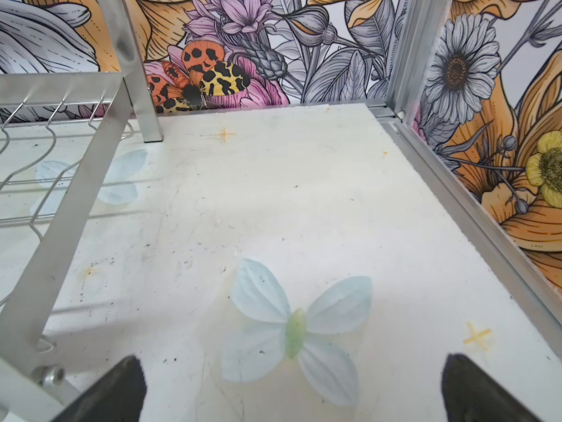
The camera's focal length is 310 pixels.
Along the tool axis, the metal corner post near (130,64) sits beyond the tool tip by twenty-five centimetres.
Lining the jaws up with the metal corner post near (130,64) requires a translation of fifteen centimetres to the left and six centimetres up.
